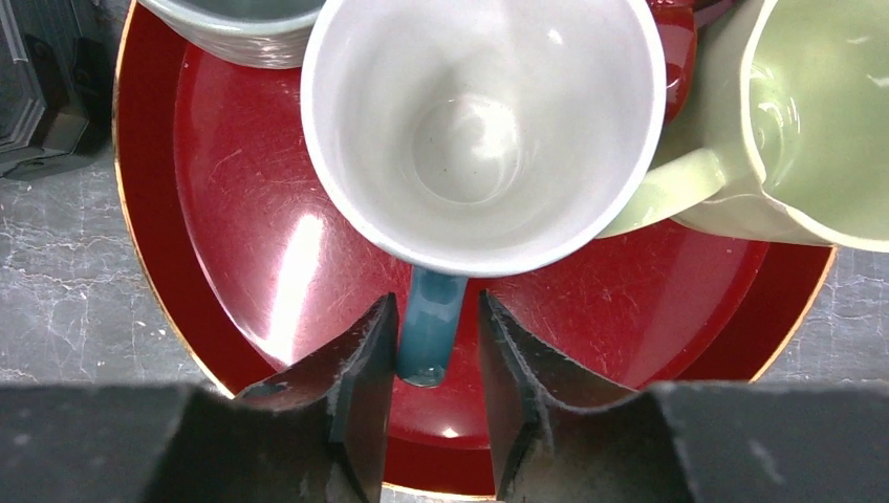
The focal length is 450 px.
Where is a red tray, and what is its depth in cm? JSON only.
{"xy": [674, 303], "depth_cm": 21.1}
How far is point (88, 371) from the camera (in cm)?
21.7
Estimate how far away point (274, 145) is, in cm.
20.4
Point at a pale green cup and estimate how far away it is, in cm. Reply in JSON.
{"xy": [801, 63], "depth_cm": 18.1}
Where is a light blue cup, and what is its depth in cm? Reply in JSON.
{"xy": [482, 114], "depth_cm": 16.3}
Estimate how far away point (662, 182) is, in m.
0.129
